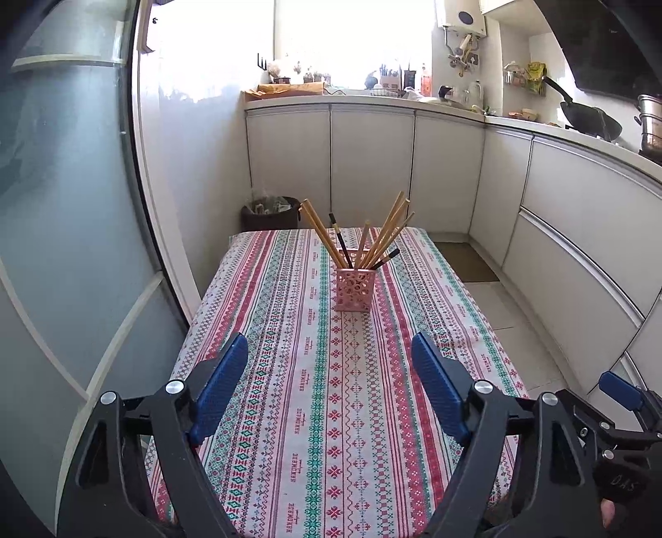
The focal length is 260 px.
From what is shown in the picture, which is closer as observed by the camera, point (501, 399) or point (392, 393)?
point (501, 399)

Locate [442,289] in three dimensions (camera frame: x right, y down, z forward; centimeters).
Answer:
(25.6, 4.3, 54.6)

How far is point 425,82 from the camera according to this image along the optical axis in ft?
4.295

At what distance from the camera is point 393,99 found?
0.951 m

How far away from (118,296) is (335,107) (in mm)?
1110

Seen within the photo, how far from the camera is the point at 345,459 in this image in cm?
25.4

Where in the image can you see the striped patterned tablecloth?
(323,392)

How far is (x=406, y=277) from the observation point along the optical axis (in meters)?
0.585

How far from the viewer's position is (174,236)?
1.310 ft

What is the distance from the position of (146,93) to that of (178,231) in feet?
0.868

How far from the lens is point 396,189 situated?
1207mm

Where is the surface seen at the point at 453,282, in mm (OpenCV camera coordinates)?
(294, 29, 564)

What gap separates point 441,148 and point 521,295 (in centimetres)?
79.2

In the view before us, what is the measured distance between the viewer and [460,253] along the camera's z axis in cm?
129.3

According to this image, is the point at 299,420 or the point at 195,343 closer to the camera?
the point at 299,420

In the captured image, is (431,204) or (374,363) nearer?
(374,363)

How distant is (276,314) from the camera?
0.482m

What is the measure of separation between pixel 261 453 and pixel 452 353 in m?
0.342
